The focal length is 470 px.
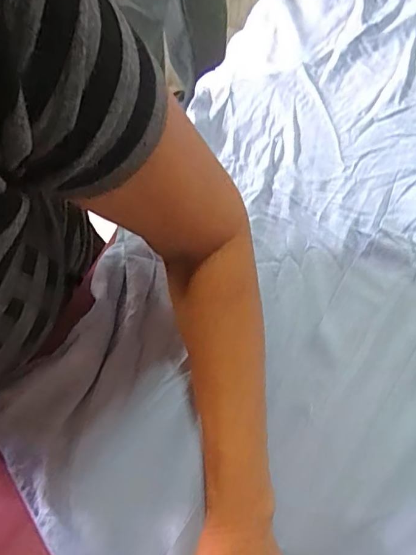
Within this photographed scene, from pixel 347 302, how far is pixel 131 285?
0.19 meters

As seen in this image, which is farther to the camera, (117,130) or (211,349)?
(211,349)

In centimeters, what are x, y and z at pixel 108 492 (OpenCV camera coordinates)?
(-8.1, 18.3, 37.5)

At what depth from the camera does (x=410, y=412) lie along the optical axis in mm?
361

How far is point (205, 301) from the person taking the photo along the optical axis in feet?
1.10

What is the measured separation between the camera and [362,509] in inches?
13.47

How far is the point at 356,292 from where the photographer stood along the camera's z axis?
402 mm

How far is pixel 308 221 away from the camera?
0.44 m

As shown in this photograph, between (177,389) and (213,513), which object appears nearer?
(213,513)

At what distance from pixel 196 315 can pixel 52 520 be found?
0.20 m

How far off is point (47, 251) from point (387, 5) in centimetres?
45.7

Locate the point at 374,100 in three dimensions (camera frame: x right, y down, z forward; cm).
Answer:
(16.9, -16.9, 47.5)

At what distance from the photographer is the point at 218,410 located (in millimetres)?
335

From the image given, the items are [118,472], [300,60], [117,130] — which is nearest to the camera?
[117,130]

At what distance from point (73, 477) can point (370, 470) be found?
0.24m

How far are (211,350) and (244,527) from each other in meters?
0.13

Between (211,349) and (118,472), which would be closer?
(211,349)

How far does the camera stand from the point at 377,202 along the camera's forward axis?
439 mm

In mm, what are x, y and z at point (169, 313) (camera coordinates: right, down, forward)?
(-31, 38, 419)

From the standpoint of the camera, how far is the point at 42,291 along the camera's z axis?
27.1 cm

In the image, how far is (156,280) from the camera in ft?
1.40

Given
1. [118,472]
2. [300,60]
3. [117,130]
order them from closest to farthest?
1. [117,130]
2. [118,472]
3. [300,60]
